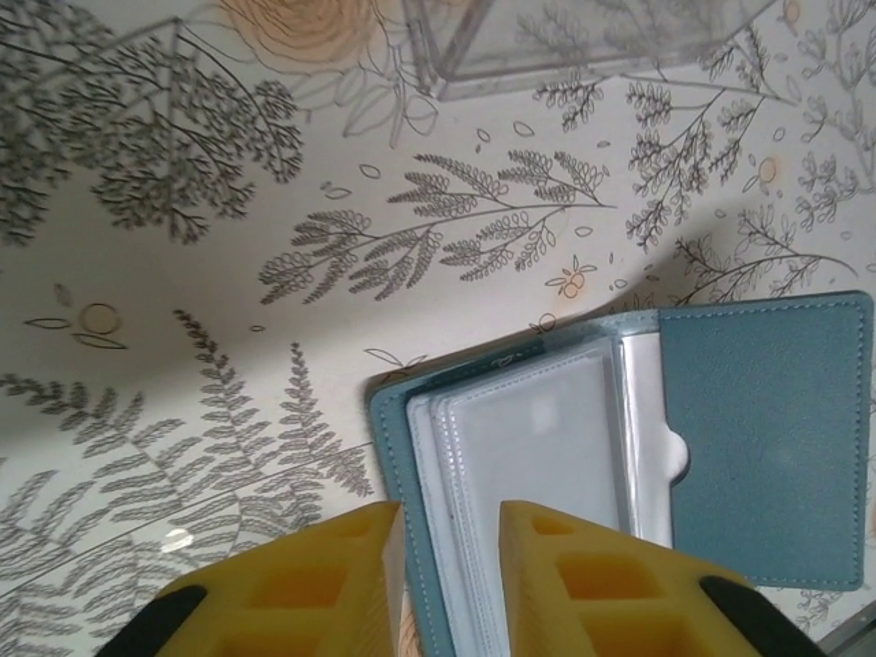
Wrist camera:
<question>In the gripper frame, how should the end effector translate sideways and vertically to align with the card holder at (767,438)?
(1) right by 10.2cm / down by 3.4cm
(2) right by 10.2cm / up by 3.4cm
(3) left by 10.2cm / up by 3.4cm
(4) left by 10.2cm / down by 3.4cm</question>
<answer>(1)</answer>
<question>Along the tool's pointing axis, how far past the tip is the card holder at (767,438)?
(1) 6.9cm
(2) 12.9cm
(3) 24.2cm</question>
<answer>(1)</answer>
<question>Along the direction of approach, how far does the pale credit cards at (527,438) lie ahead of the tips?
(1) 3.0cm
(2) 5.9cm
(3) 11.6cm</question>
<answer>(2)</answer>
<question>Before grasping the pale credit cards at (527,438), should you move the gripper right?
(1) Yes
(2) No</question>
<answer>(1)</answer>
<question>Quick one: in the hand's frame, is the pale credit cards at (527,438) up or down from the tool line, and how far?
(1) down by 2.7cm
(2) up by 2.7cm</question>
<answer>(1)</answer>
